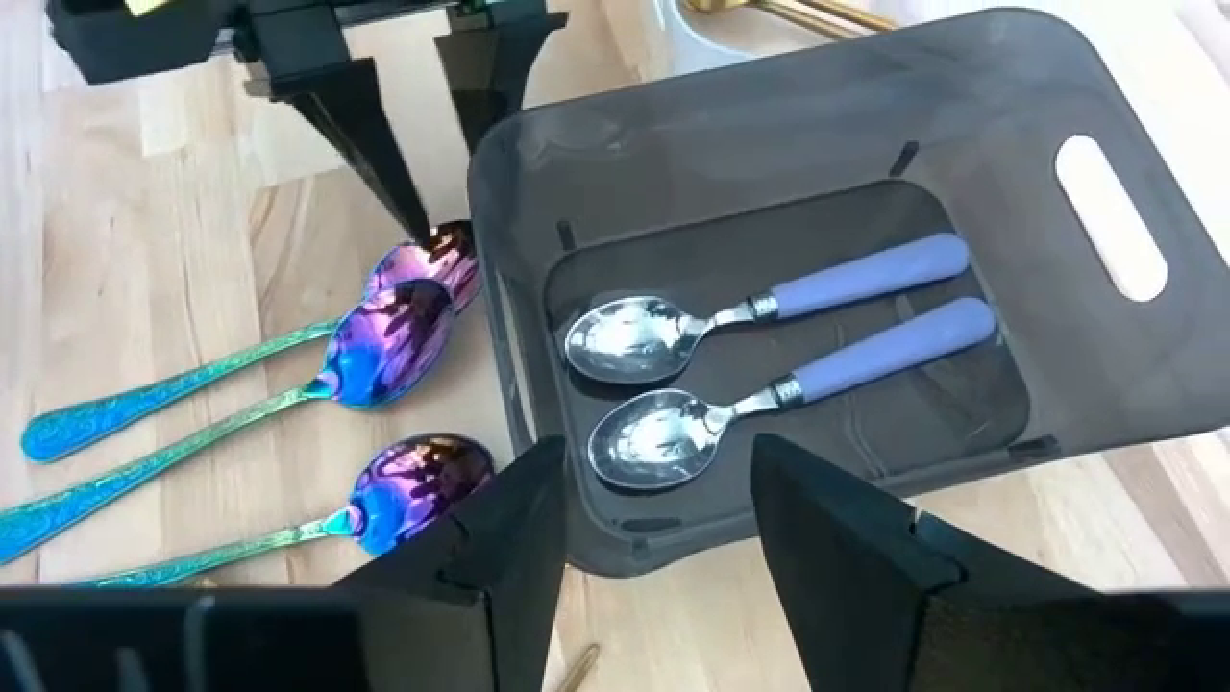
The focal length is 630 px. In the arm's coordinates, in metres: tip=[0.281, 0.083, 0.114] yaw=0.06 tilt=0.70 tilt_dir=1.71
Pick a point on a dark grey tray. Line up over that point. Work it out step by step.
Dark grey tray: at (1017, 116)
Where the gripper would land: (660, 512)
Error right in the picture ≈ 0.123 m
Error up in the picture ≈ 0.126 m
Picture right, in the arm's axes = (cos(yaw), sin(yaw)) = (cos(0.06), sin(0.06)) = (0.998, 0.060)
Picture up, in the arm's axes = (-sin(yaw), cos(yaw)) = (-0.060, 0.998)
Move = error right × picture right + error up × picture up = 0.123 × (0.998, 0.060) + 0.126 × (-0.060, 0.998) = (0.115, 0.133) m
Goal = tip + move = (0.281, 0.083) + (0.115, 0.133) = (0.396, 0.216) m
Length of the move = √(0.115² + 0.133²) = 0.176 m
Lined up before the move (within 0.02 m)? 0.176 ≥ 0.02, so no
